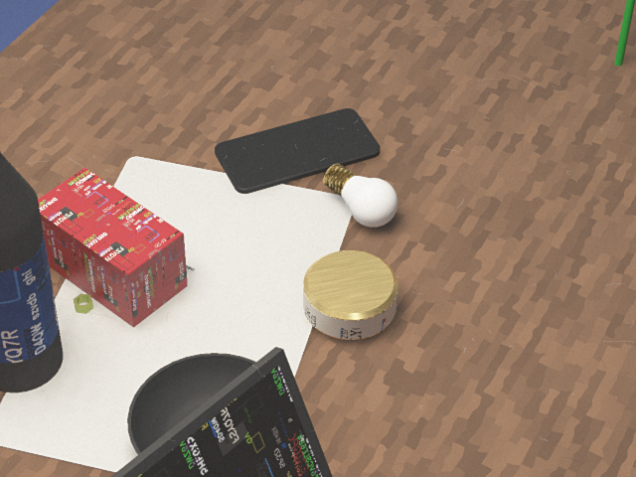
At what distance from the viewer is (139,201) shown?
146.2 cm

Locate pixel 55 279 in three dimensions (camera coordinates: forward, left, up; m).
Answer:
(1.390, 0.243, -0.038)

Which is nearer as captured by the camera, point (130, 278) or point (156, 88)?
point (130, 278)

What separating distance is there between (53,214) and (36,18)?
148.9cm

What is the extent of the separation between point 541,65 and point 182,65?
386 mm

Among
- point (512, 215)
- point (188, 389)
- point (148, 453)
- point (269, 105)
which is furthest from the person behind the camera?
point (269, 105)

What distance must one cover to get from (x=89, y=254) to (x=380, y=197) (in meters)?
0.28

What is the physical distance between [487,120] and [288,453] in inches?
22.84

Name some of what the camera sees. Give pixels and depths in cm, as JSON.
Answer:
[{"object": "bulb", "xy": [363, 196], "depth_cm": 141.1}, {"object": "can", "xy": [350, 294], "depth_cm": 133.2}]

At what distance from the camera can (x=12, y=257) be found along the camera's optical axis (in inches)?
46.53

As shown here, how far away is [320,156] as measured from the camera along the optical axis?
1.50 meters

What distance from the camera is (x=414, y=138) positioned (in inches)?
60.43

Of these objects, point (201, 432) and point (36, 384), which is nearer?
point (201, 432)

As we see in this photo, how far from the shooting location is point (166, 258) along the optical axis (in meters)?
1.33

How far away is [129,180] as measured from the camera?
4.864 ft

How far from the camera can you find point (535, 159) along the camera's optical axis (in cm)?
151.5

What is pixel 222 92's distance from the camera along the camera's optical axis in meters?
1.58

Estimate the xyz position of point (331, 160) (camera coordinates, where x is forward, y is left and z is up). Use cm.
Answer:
(149.5, -1.3, 7.8)
